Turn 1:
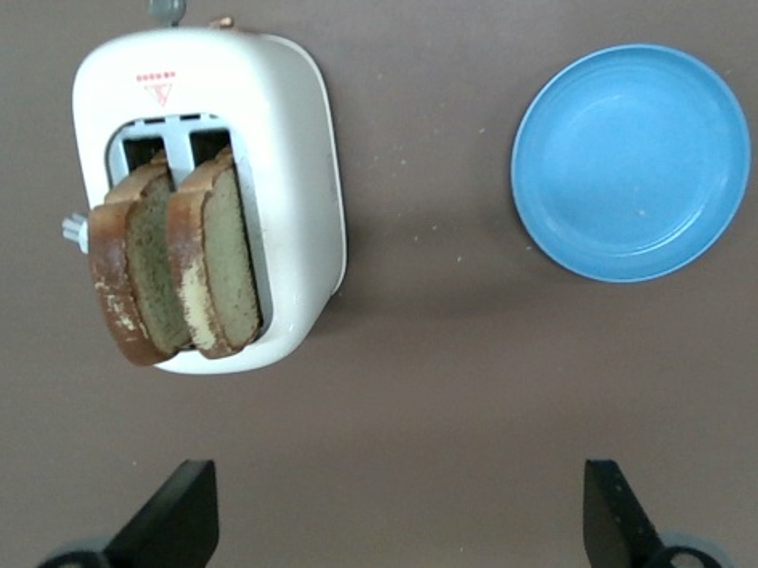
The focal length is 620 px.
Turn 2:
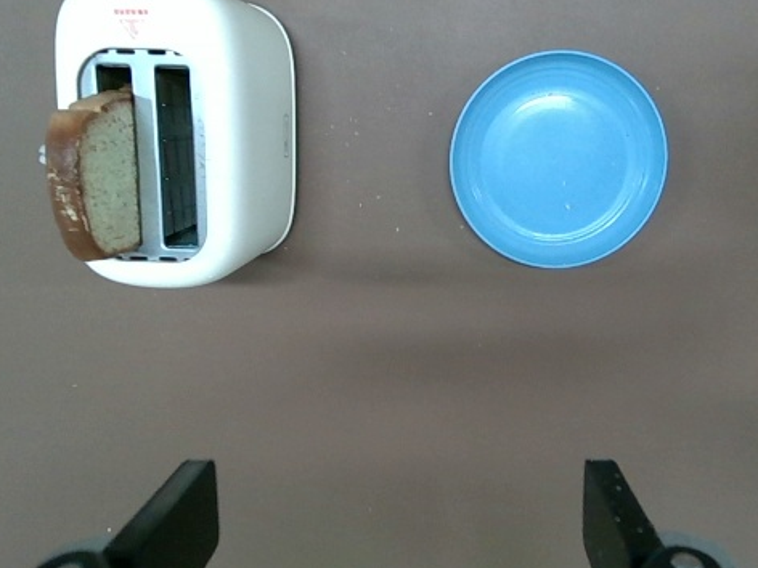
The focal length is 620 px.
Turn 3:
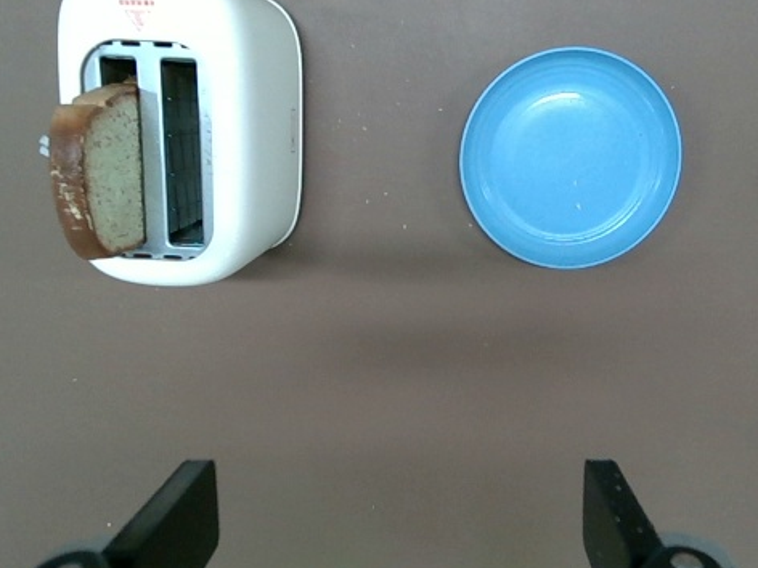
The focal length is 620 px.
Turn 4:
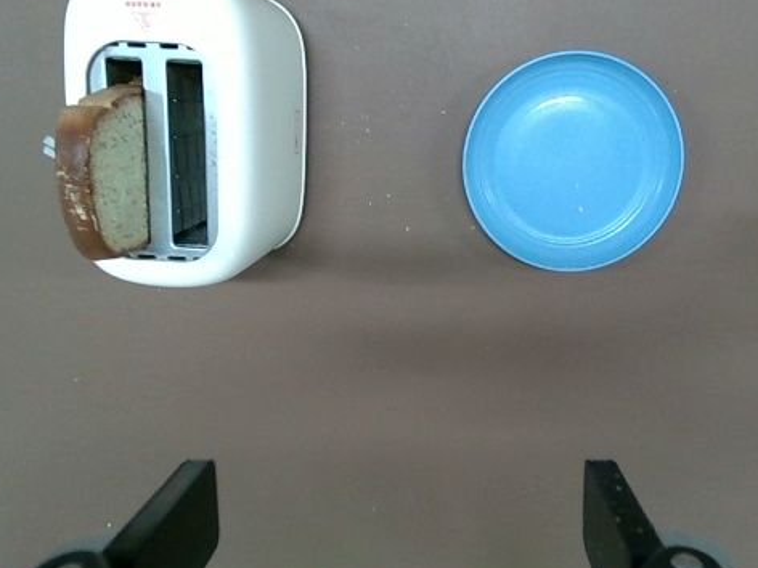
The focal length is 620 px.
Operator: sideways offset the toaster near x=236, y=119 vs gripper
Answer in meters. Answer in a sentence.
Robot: I'd say 0.130 m left.
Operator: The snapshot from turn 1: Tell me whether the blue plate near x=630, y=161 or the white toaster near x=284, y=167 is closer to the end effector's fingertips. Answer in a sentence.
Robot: The white toaster is nearer.
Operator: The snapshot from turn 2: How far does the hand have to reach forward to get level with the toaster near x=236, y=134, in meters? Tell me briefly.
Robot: 0.289 m along the approach axis.
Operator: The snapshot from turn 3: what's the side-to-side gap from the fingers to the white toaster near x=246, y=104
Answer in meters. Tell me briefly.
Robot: Estimate: 0.126 m left.
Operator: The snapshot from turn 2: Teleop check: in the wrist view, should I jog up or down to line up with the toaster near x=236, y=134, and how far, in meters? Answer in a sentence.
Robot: Jog 0.111 m up.
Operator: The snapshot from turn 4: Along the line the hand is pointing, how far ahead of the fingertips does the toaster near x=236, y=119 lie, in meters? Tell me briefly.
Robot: About 0.271 m.
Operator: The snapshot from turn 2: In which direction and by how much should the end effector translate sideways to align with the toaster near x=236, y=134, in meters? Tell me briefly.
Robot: For the toaster near x=236, y=134: 0.136 m left.
